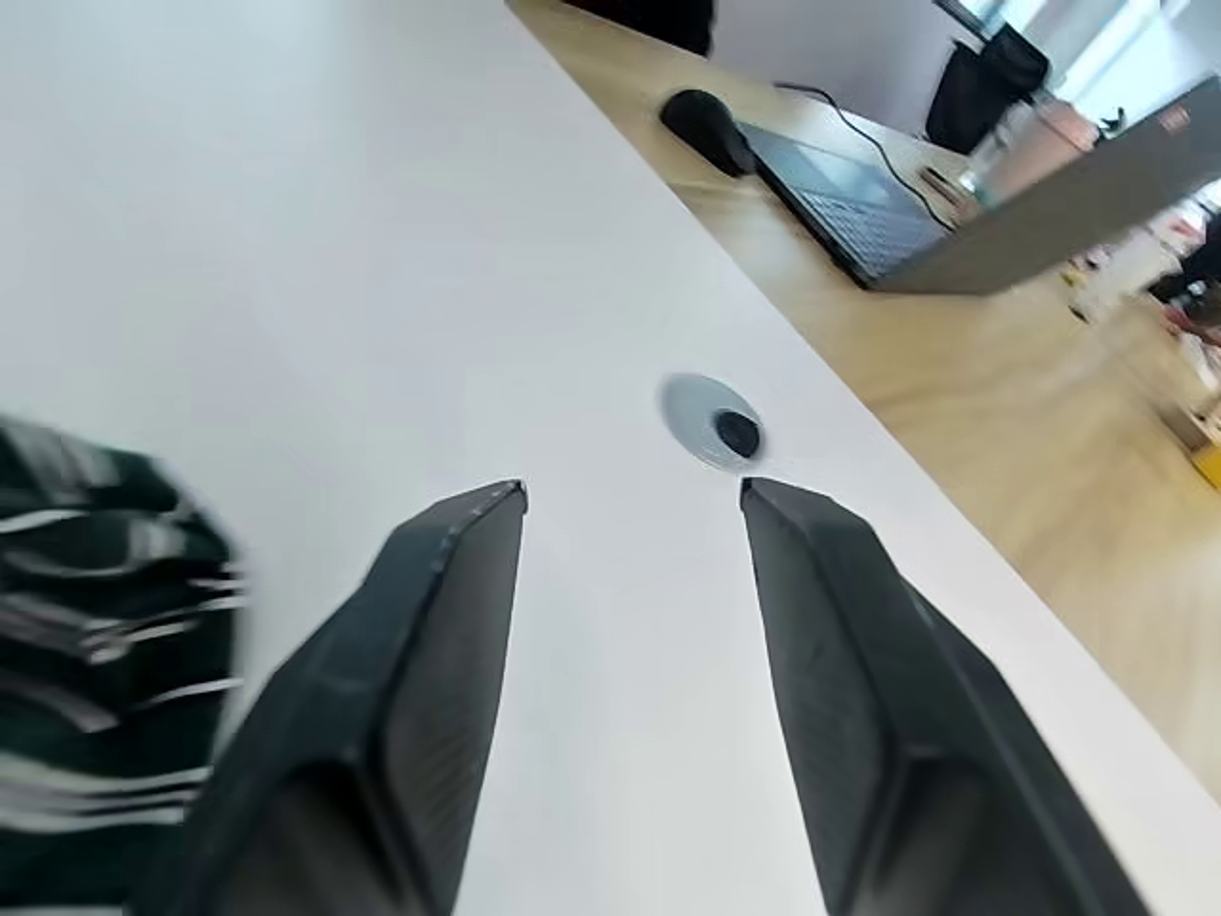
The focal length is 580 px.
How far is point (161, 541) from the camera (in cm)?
13.7
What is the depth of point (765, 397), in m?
0.315
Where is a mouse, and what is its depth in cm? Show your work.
Location: (706, 124)
Opposite edges: (671, 96), (754, 164)
Size in the image = √((754 - 671)² + (164 - 96)²) = 107 px
Real size ≈ 9.0 cm
Distance = focal length · real size / size in the image = 580 · 9.0 / 107 = 48.8 cm
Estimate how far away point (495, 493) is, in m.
0.090
